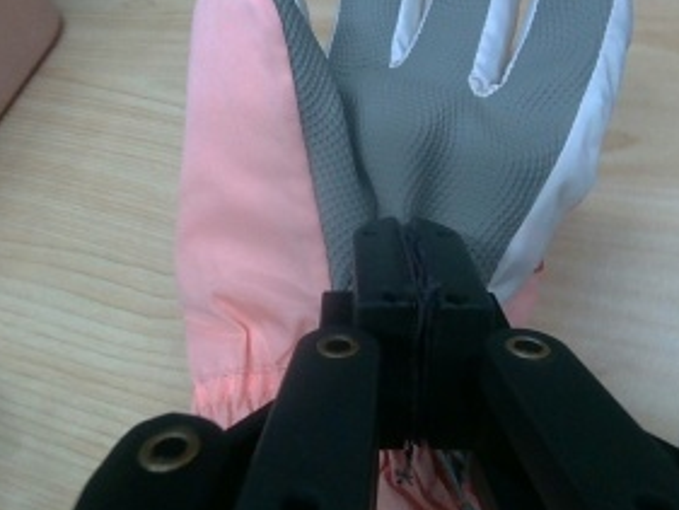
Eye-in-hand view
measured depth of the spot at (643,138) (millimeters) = 200
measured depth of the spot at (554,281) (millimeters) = 184
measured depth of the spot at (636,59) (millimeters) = 216
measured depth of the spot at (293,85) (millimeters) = 130
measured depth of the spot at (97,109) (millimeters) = 271
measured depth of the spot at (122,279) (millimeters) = 223
